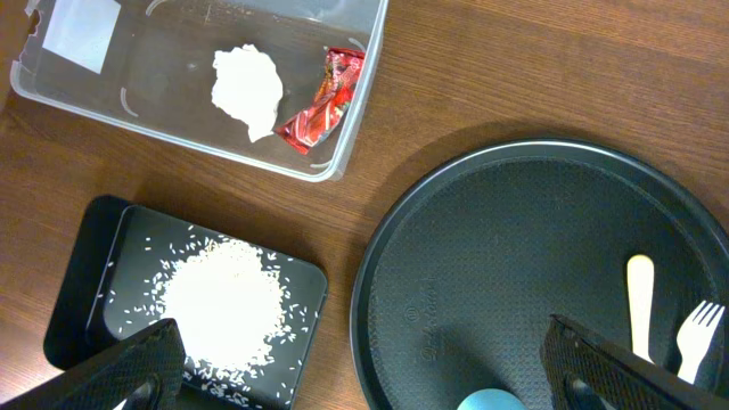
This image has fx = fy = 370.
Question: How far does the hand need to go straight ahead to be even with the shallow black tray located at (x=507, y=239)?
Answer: 0.249 meters

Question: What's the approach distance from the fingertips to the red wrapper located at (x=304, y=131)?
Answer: 0.301 meters

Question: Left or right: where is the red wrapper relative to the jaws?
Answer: left

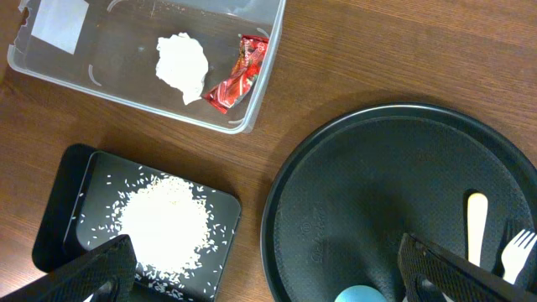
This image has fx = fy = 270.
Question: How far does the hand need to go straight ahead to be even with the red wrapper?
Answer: 0.302 meters

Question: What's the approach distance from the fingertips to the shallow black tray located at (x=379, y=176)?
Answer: 0.248 meters

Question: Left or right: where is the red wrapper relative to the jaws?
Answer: left

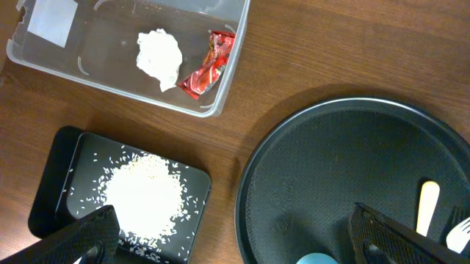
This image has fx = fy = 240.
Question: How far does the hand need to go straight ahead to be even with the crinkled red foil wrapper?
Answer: 0.295 meters

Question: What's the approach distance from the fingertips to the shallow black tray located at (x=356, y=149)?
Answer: 0.245 meters

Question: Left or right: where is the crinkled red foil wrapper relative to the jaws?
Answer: left

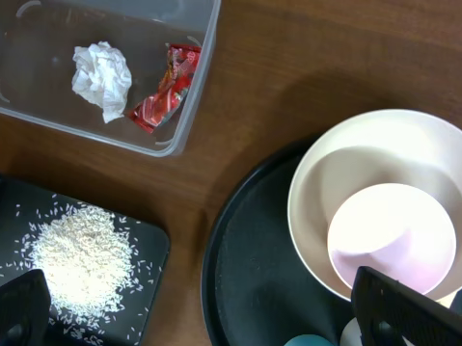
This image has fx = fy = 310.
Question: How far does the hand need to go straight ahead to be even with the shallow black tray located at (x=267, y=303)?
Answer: 0.195 meters

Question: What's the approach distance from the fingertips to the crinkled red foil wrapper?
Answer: 0.295 meters

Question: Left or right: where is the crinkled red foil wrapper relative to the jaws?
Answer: left

